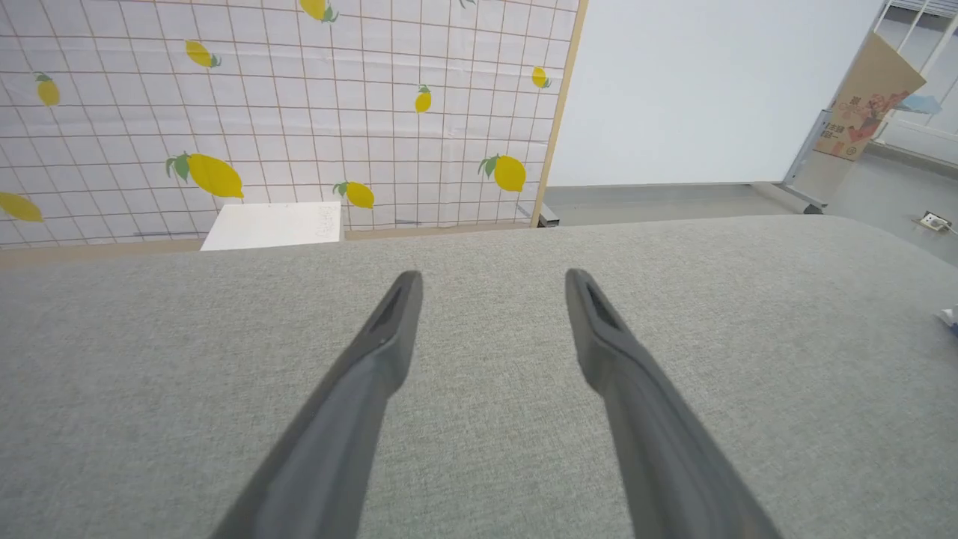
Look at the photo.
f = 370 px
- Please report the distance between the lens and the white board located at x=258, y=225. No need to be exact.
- 66 centimeters.
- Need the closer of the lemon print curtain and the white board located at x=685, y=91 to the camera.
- The lemon print curtain.
